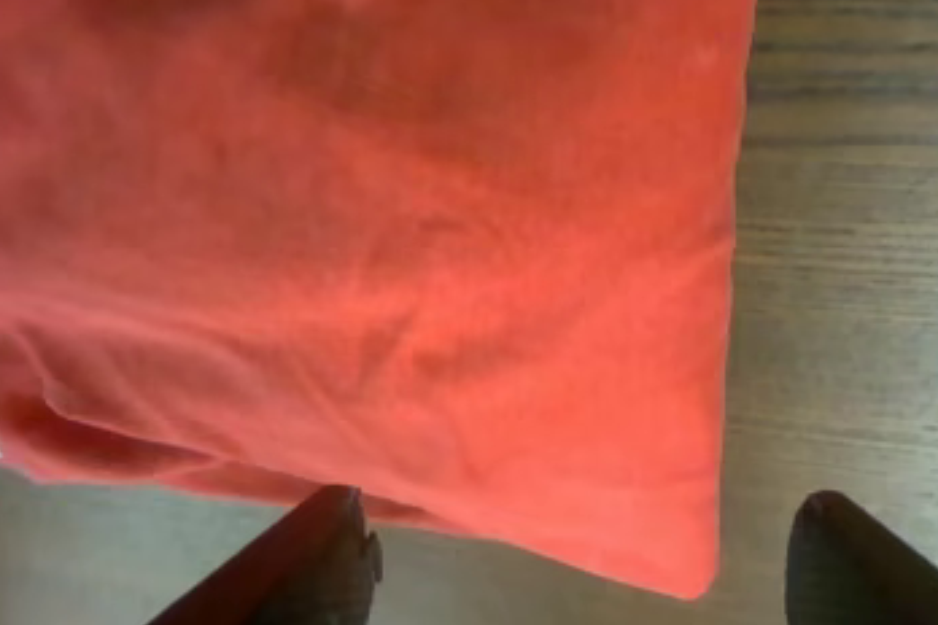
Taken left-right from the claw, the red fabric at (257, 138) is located 64 millimetres to the left.
